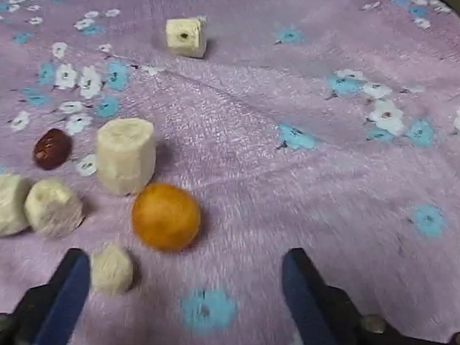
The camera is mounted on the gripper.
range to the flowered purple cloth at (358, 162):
18 centimetres
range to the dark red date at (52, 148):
20 centimetres
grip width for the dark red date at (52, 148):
3 centimetres
